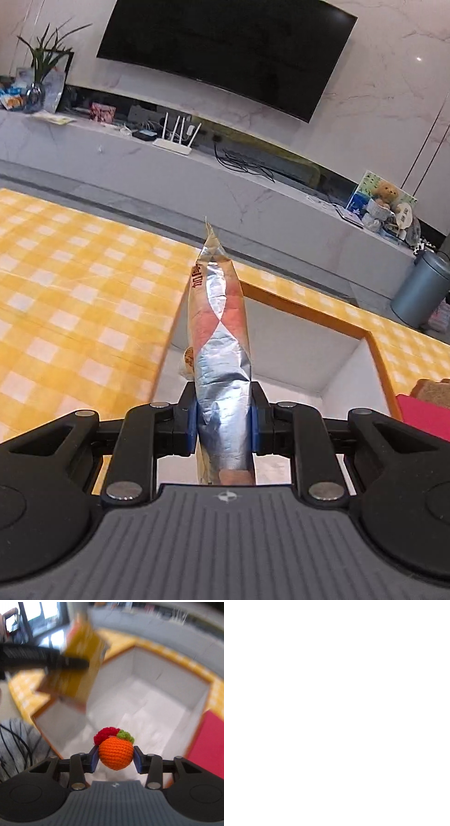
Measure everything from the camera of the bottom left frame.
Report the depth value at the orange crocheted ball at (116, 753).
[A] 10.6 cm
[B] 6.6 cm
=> A
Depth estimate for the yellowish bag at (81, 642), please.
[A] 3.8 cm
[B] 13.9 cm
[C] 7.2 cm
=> B
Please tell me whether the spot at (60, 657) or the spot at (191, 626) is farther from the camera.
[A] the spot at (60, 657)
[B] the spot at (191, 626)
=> B
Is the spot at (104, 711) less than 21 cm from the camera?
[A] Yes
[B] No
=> B
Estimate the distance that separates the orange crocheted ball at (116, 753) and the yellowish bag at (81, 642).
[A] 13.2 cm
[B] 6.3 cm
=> A
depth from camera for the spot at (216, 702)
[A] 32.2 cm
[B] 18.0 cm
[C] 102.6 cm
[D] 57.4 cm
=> A
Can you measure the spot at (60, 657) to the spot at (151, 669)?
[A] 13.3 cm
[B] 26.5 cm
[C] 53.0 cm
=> B
